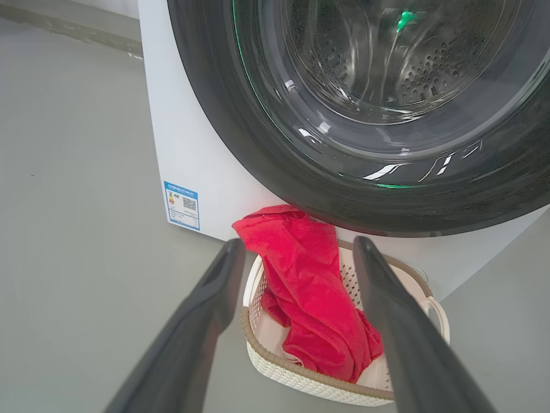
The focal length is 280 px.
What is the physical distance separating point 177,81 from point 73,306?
40.3 cm

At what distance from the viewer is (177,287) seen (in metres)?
0.528

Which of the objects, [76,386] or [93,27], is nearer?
[76,386]

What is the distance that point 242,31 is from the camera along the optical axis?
30.6cm

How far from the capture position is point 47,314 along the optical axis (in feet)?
1.519

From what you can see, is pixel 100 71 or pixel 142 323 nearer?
pixel 142 323

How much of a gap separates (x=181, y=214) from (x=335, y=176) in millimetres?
344

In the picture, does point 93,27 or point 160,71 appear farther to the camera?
point 93,27

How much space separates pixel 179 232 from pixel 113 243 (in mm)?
123

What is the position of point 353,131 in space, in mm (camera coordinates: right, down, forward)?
(110, -105, 380)

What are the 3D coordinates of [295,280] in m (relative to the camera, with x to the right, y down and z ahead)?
(0.030, 0.109, 0.410)

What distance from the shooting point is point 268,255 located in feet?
1.359

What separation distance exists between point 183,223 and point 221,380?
0.994ft

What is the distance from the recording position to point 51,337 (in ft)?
1.443

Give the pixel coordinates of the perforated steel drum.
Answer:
(424,75)

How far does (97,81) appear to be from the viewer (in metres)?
0.986

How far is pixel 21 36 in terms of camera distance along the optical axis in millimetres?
1122

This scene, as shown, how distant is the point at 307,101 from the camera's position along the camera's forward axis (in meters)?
0.376
